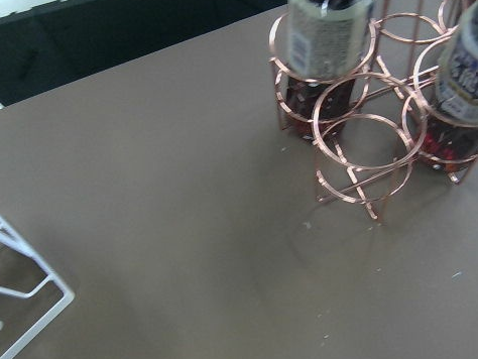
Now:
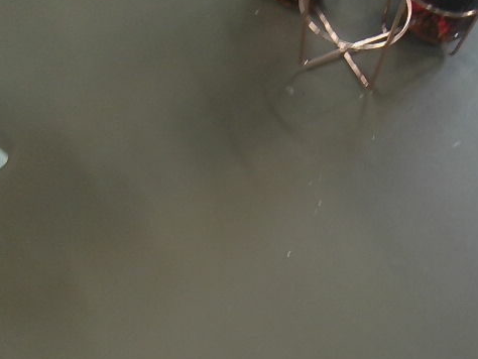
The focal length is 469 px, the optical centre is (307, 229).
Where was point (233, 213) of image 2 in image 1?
[253, 343]
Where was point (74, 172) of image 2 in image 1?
[124, 307]
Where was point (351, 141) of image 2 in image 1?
[360, 273]
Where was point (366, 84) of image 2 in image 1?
[374, 217]
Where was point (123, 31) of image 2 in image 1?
[166, 176]
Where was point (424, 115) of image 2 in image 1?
[428, 245]
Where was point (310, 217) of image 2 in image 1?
[320, 347]
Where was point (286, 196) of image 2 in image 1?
[300, 327]
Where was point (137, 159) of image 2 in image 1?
[175, 294]
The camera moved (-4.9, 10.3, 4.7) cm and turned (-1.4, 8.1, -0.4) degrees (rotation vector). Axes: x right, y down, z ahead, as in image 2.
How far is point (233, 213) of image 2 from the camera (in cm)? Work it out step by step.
Same point in image 1: (253, 343)
Lens distortion: small
Without the rotation = (253, 343) rotated by (1.4, -8.1, 0.4) degrees = (184, 333)
Disparity in y = 333 - 213 = 120 px
Pixels from centre = 333 - 229 = 104 px
Depth = (focal length * move down - pixels from centre * move ahead) / disparity = (469 * 10.3 - 104 * 4.7) / 120 = (4830.7 - 488.8) / 120 = 4341.9 / 120 = 36.2 cm
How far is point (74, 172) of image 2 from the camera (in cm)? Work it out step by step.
Same point in image 1: (124, 307)
Lens distortion: small
Without the rotation = (124, 307) rotated by (1.4, -8.1, 0.4) degrees = (43, 299)
Disparity in y = 299 - 172 = 127 px
Pixels from centre = 299 - 229 = 70 px
Depth = (focal length * move down - pixels from centre * move ahead) / disparity = (469 * 10.3 - 70 * 4.7) / 127 = (4830.7 - 329) / 127 = 4501.7 / 127 = 35.4 cm
